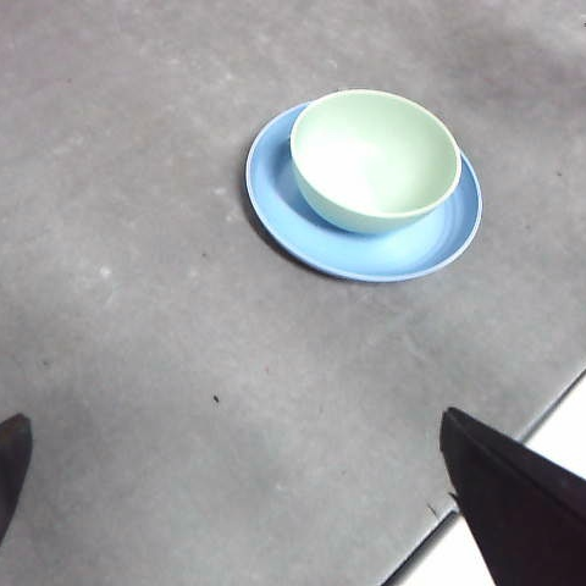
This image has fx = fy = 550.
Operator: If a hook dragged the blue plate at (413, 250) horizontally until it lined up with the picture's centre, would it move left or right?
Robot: left
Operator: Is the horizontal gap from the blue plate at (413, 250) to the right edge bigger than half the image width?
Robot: no
